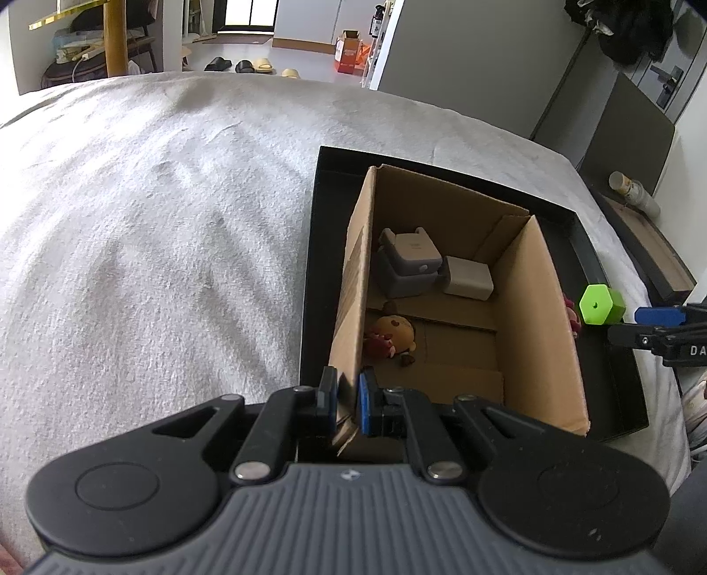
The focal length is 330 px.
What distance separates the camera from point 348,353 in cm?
16.2

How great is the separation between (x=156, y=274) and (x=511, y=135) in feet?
2.600

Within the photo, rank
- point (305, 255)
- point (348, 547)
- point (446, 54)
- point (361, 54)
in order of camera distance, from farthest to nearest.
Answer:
point (361, 54) > point (446, 54) > point (305, 255) > point (348, 547)

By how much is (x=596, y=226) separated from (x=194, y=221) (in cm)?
69.5

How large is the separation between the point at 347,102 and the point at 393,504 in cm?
66.6

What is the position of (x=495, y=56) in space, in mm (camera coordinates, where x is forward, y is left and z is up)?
(1197, -731, 1187)

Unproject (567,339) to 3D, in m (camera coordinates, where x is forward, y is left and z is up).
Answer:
(0.190, -0.152, -0.031)

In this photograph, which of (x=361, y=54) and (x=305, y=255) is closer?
(x=305, y=255)

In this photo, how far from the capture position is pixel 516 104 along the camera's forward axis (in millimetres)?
1402

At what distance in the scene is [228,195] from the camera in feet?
1.133

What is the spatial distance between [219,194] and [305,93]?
366 mm

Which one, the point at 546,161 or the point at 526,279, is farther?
the point at 546,161

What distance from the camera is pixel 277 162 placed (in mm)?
404

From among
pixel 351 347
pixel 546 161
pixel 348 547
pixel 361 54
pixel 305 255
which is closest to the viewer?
pixel 348 547

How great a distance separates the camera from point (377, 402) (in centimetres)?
10.6

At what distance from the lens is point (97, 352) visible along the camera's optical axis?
21.7cm

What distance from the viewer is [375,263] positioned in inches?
11.26

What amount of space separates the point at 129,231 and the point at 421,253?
0.975 feet

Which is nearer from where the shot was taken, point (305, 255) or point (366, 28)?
point (305, 255)

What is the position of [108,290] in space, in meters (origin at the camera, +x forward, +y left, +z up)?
(0.250, 0.227, 0.004)

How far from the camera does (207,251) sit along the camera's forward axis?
0.960 ft

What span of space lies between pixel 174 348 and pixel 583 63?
198.5 cm

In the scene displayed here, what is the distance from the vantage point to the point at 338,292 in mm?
291
